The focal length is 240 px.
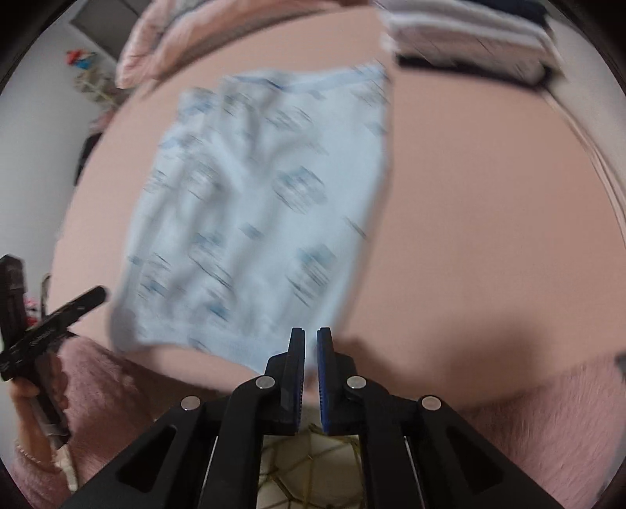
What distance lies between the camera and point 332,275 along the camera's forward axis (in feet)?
0.542

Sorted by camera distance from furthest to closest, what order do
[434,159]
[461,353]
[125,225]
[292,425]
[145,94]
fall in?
[145,94], [125,225], [434,159], [461,353], [292,425]

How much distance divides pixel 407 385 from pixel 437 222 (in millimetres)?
110

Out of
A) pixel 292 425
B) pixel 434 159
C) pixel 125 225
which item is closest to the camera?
pixel 292 425

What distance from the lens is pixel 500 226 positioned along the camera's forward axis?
0.132m

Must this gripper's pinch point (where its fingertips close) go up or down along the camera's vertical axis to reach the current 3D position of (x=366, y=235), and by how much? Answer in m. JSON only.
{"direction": "up", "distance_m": 0.061}

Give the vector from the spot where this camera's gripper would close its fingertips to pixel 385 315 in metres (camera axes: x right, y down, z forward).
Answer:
(0.046, -0.008, 0.020)

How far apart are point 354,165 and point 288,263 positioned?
3.75 inches

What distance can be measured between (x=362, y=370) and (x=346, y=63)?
35.6 centimetres

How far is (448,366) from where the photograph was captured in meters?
0.126

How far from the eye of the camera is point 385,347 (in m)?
0.144

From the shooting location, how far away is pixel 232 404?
0.213 feet

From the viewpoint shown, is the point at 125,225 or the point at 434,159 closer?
the point at 434,159

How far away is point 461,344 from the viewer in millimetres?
127

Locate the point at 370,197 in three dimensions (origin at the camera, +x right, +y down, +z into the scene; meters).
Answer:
(0.043, -0.054, 0.171)

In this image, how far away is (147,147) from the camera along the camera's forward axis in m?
0.373

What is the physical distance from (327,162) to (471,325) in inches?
6.52

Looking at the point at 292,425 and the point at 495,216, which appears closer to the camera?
the point at 292,425

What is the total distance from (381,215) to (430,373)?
11.3cm

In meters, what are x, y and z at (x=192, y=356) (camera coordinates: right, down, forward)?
(-0.108, 0.077, 0.189)

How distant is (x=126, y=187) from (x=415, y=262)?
20.04 inches

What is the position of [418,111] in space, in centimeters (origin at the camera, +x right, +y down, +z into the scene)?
(10.1, -15.2, 17.9)

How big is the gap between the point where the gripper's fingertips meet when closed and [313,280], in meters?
0.049

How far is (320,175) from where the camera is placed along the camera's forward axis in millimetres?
189

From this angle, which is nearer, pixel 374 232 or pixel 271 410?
pixel 271 410

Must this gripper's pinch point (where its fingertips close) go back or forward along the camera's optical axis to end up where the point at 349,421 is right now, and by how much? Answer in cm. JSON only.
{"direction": "back", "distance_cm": 6.4}

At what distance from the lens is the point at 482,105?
0.510ft
